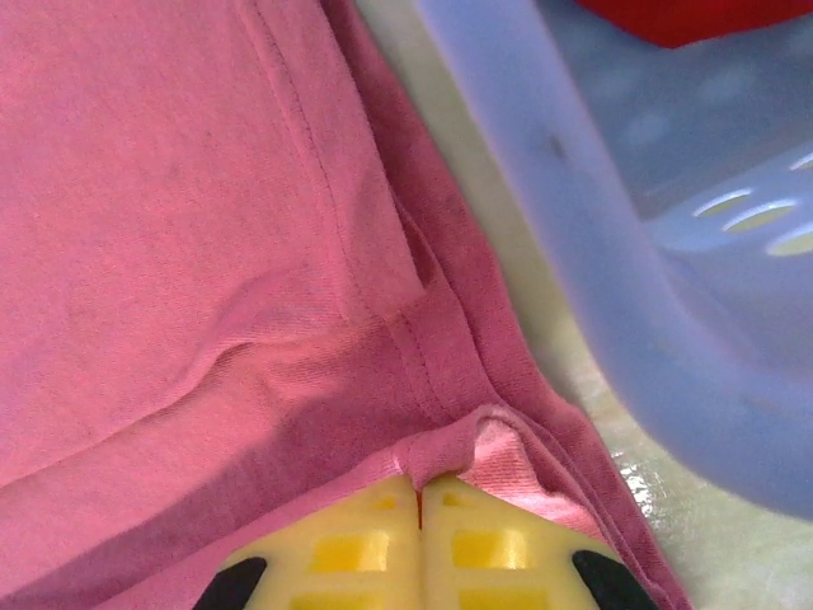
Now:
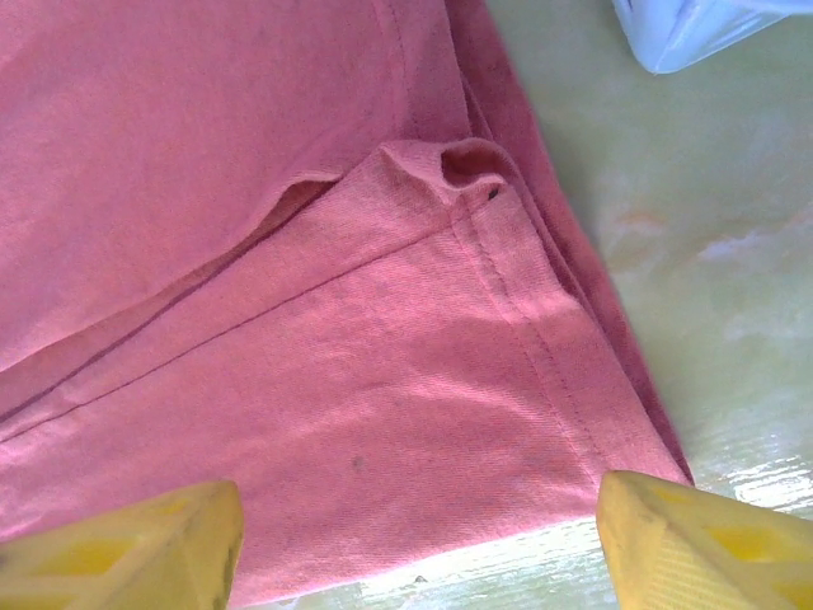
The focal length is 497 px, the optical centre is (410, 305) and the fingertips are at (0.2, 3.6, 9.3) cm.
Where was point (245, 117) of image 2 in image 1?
[168, 261]
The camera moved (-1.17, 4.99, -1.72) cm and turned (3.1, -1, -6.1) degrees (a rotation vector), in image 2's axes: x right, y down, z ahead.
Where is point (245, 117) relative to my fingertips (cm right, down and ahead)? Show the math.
In image 1: (168, 261)
Lens distortion: small
Corrected for the turn = (168, 261) rotated by (-3.1, 1, 6.1) degrees = (184, 264)
Shift in y = 264 - 117 = 147 px
Pixels from centre = 264 - 305 = -41 px
Depth = (focal length * move down - pixels from centre * move ahead) / shift = (497 * 4.99 - (-41) * (-1.72)) / 147 = (2480.03 - 70.52) / 147 = 2409.51 / 147 = 16.4 cm
Right of the camera = (x - centre x) * depth / focal length = (245 - 410) * 16.4 / 497 = -5.4 cm
Down from the camera = (y - centre y) * depth / focal length = (117 - 305) * 16.4 / 497 = -6.2 cm
Offset = (right, down, depth) - fingertips = (-5.4, -6.2, 16.4) - (0.2, 3.6, 9.3) = (-5.6, -9.8, 7.1) cm
Between the fingers? no
